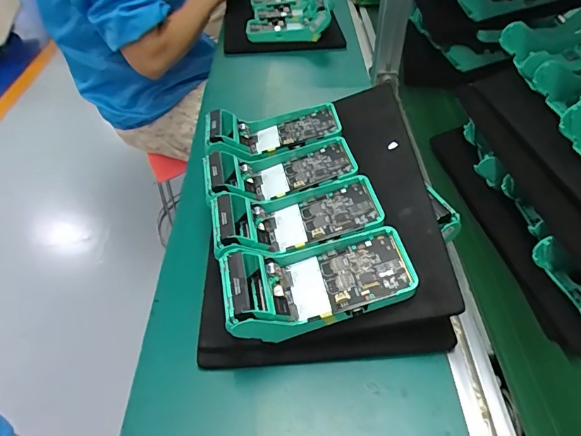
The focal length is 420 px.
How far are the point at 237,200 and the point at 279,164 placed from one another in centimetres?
10.1

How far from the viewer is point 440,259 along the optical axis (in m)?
0.401

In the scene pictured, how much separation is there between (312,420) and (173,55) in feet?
2.500

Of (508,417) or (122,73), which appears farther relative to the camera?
(122,73)

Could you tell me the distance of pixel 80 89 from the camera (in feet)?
3.181

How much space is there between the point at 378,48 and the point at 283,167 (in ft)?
1.044

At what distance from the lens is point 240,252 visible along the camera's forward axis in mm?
395

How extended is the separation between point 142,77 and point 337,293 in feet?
2.340

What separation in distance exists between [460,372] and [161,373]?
0.282 m

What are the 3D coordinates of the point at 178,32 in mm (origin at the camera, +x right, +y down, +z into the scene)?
(-228, -378, 871)

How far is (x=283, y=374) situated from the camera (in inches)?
15.84

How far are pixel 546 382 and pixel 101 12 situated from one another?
0.807m

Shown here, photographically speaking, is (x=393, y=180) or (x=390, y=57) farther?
(x=390, y=57)

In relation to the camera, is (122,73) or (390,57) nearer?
(390,57)

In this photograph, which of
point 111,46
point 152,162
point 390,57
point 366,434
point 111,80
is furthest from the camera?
point 152,162

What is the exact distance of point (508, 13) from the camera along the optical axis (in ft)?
2.252

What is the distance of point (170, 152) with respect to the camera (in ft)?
3.516

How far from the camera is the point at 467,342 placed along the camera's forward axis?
420mm

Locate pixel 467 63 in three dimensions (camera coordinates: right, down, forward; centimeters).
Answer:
(31.7, -27.7, 75.0)

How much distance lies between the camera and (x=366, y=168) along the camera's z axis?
48.7 cm

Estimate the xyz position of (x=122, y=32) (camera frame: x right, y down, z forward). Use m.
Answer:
(-0.302, -0.333, 0.771)

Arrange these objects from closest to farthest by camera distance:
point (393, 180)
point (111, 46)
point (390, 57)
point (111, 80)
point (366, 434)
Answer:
point (366, 434)
point (393, 180)
point (390, 57)
point (111, 46)
point (111, 80)

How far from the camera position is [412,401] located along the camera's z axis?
0.380 metres
